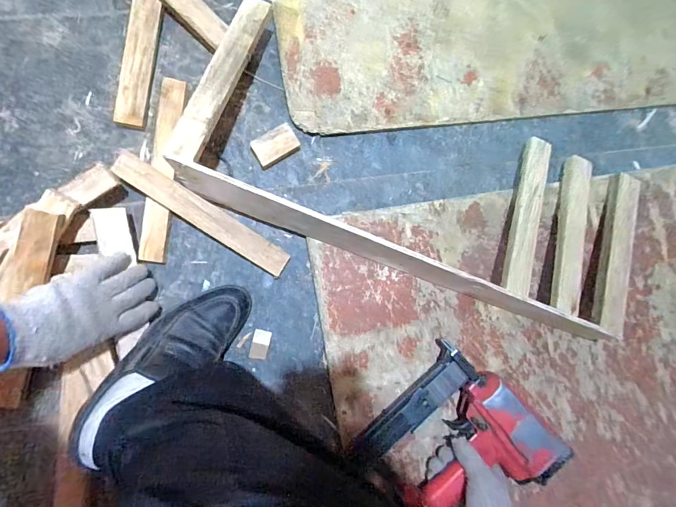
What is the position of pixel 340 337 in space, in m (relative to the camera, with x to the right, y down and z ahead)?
(0.004, 0.129, 0.562)

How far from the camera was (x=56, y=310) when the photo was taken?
40.6 cm

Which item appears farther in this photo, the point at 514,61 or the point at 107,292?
the point at 514,61

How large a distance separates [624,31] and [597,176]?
0.911 ft

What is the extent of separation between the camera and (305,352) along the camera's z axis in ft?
1.89

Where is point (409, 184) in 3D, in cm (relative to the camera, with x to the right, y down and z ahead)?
(12.1, -11.6, 61.3)

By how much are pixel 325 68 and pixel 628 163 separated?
0.61 metres

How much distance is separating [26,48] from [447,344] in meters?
0.78

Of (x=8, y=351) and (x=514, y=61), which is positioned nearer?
(x=8, y=351)

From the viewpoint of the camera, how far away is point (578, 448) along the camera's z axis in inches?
23.61

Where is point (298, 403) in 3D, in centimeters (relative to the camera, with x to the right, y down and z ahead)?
(-6.0, 23.1, 56.4)

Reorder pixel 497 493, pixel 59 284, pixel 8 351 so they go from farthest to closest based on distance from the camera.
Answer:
pixel 497 493 > pixel 59 284 > pixel 8 351

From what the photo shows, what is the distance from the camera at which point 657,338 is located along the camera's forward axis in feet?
2.11

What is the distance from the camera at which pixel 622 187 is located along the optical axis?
25.81 inches

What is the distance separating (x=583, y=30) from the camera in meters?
0.67

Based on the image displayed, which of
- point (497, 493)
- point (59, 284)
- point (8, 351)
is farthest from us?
point (497, 493)

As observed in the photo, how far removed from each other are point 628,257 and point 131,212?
809 mm

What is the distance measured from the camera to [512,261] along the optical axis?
554 mm

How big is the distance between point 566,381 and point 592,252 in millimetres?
228

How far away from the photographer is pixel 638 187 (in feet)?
2.22

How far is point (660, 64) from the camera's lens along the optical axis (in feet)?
2.33

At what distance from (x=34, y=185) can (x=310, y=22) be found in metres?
0.49

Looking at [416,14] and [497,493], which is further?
[416,14]
